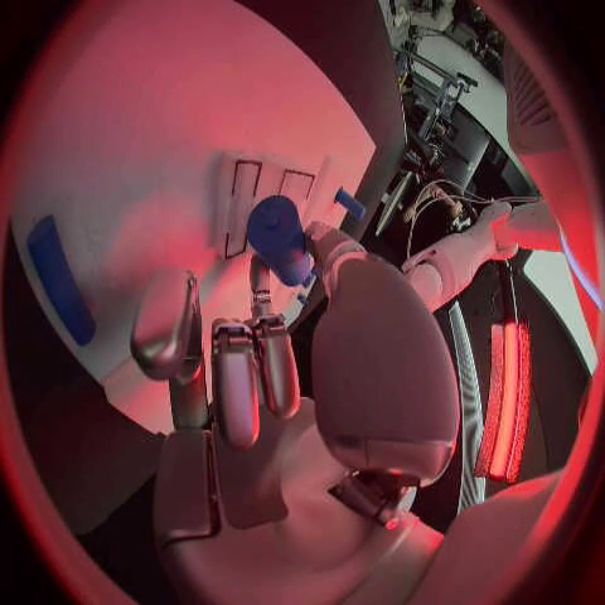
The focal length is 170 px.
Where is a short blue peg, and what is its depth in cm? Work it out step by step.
Pixel: (349, 203)
Endpoints: (337, 192), (363, 216)
Apparent size = sqrt((363 - 337)^2 + (216 - 192)^2) = 35 px
Actual size ≈ 4.3 cm
Distance from the camera = focal length * actual size / apparent size = 170 * 4.3 / 35 = 20.9 cm
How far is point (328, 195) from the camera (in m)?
0.201
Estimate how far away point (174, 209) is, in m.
0.071
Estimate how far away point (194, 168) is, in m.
0.068
